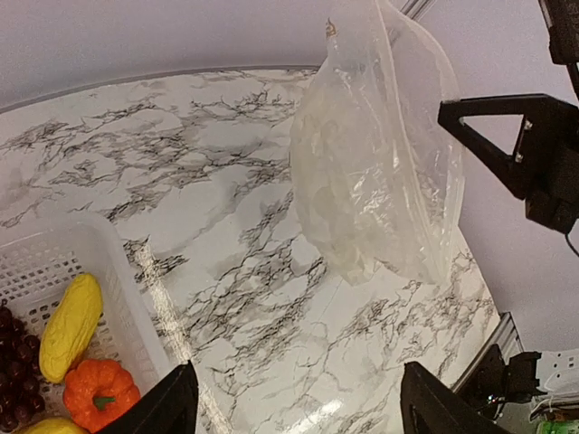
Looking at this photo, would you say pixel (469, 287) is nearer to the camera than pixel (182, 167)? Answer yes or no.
No.
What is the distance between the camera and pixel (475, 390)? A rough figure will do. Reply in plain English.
It's 0.45 metres away.
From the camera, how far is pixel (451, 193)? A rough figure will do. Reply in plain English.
About 0.19 metres from the camera.
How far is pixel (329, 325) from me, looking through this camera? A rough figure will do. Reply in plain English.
Around 0.40 metres.
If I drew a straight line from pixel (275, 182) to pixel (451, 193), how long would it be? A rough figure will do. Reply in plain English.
The distance is about 0.31 metres.
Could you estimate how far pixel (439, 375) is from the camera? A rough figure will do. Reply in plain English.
About 0.44 metres.
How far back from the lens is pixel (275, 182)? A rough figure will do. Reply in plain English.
0.46 metres or so.
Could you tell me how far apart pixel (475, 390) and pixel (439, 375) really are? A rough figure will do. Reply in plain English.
Straight line: 0.11 metres.
